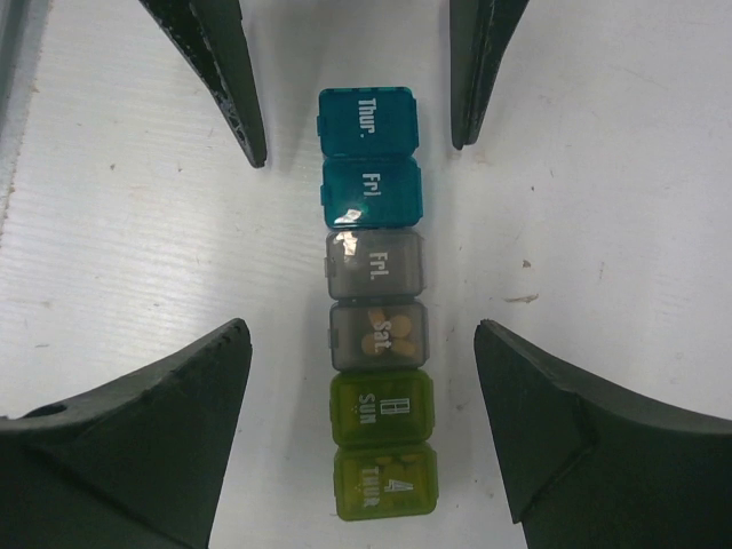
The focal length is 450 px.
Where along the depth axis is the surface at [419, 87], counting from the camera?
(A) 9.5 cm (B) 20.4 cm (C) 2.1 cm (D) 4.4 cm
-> B
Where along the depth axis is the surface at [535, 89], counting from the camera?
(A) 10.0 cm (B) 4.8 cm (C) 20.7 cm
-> C
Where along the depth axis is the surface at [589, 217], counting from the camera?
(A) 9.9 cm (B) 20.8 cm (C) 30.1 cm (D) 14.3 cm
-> B
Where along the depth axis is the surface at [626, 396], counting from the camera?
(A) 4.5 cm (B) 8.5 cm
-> B
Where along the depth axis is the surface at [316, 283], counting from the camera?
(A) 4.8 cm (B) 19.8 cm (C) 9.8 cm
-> B
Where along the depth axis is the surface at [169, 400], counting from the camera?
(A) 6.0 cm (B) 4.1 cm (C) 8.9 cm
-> C
